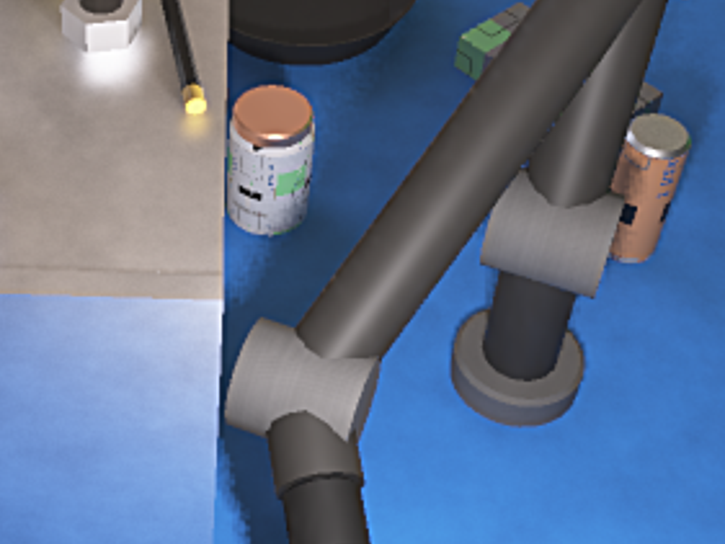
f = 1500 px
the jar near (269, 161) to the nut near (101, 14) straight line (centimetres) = 43
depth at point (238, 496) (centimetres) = 114
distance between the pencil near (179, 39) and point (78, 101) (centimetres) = 7
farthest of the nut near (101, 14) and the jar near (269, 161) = jar
